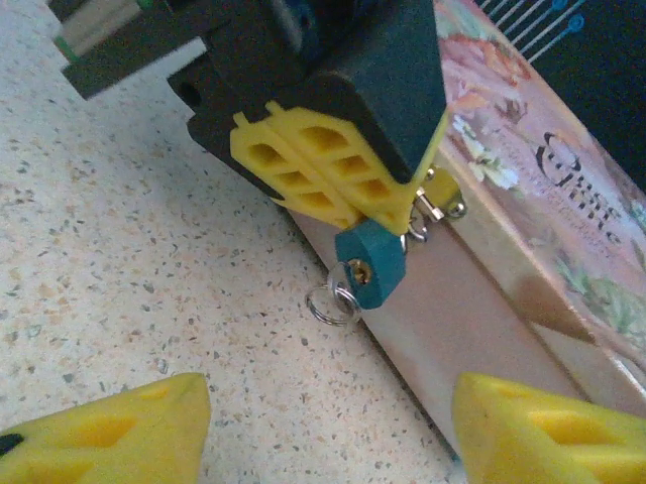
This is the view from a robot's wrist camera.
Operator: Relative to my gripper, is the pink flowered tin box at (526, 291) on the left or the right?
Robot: Confirmed: right.
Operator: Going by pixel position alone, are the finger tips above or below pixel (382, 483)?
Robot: The finger tips appear above pixel (382, 483) in the 2D image.
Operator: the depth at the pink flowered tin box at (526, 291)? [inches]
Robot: Its depth is about 5.2 in.
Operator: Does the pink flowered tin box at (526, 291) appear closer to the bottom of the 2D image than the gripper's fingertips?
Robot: No.
